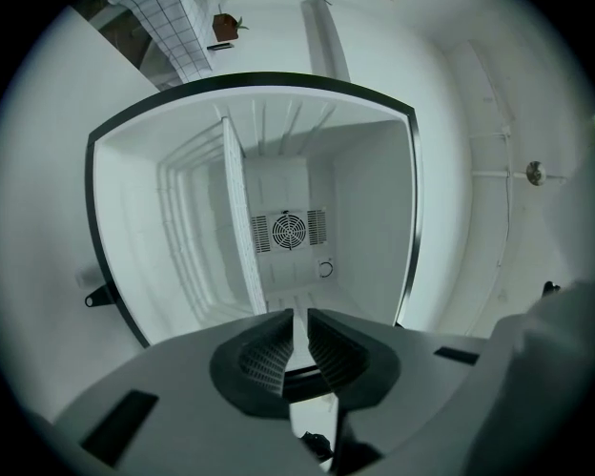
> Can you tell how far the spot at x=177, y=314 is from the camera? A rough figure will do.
9 in
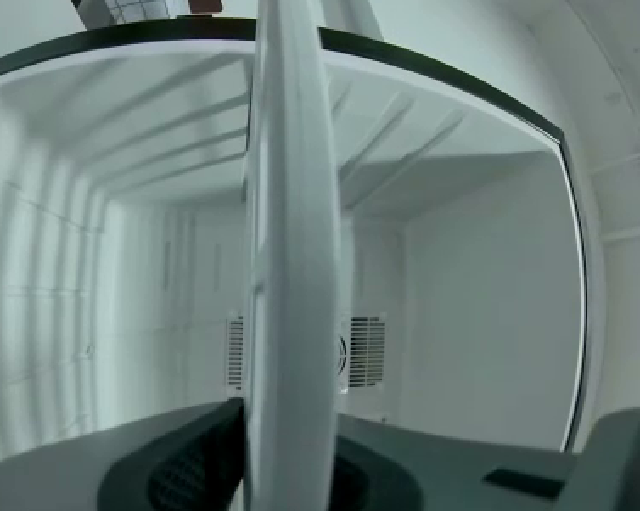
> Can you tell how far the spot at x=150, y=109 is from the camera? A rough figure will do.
5 in
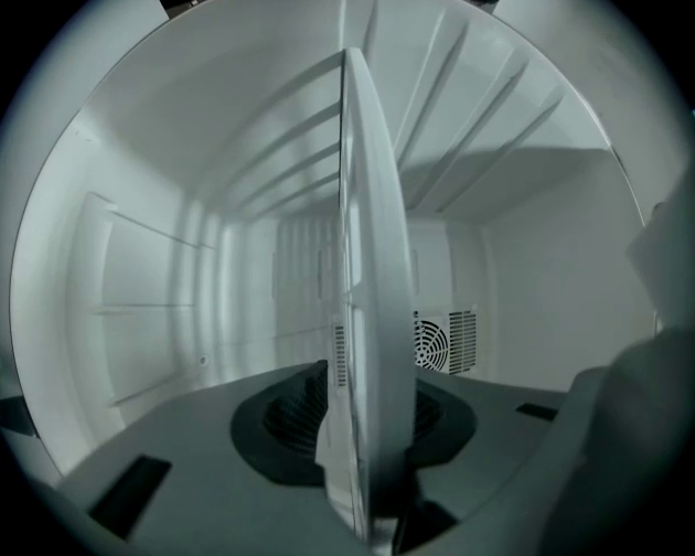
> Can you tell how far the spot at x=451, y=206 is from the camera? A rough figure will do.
7 in
